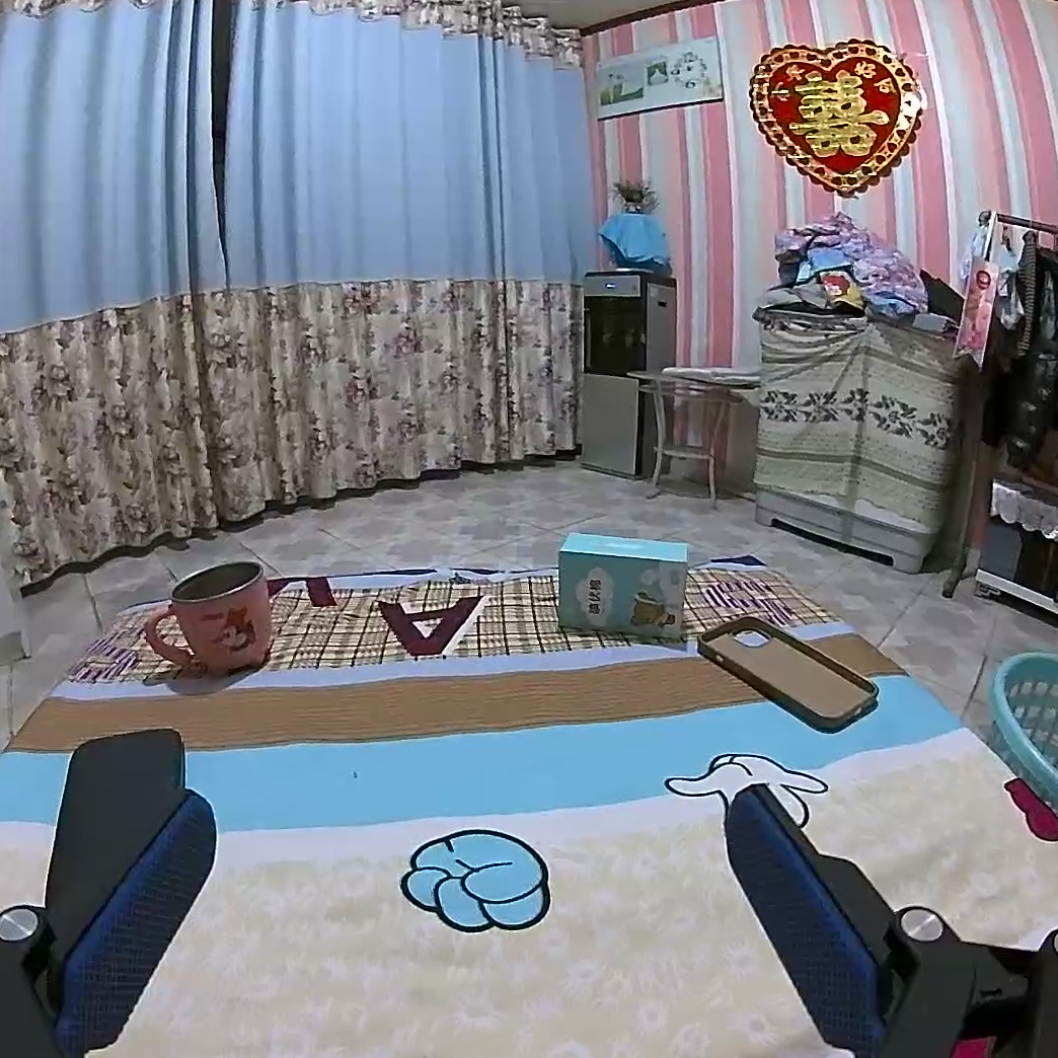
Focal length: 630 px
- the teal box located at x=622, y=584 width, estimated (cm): 10.7
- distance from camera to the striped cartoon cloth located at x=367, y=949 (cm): 25.1
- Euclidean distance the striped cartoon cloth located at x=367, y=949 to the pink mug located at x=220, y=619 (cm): 28.2
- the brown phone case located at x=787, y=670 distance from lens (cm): 44.4
